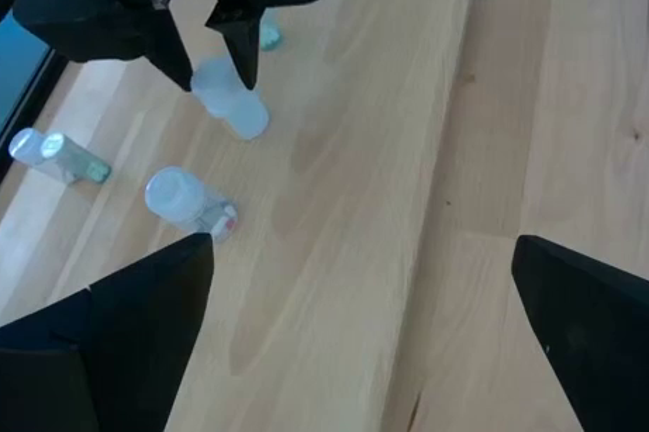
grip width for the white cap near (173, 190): 3.6 cm
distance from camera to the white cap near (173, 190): 27.9 cm
